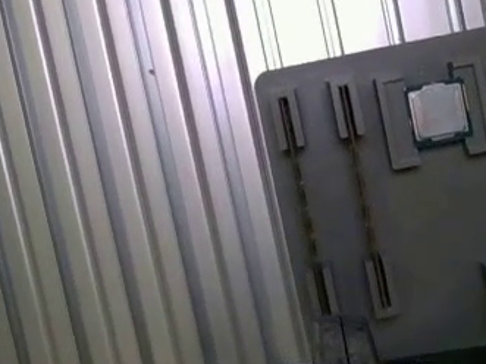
[request] Is there more horizontal room between the grey parts holder at (458, 238) and the right edge of the photo than between it and the left edge?
[reply] No
[request] If the left and right halves of the photo were swapped, would the ram end up in the left half?
[reply] Yes
[request] Is the strip of image to the left of the grey parts holder at (458, 238) wider than the strip to its right?
[reply] Yes
